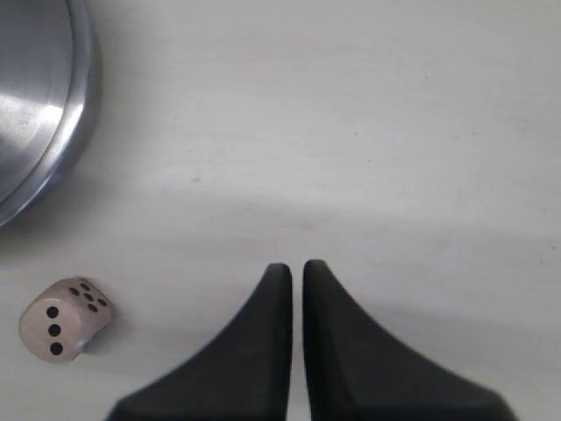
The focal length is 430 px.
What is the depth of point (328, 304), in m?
0.090
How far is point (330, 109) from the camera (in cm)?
22.4
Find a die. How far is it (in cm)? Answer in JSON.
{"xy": [61, 322], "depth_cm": 19.4}
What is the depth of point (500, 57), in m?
0.226
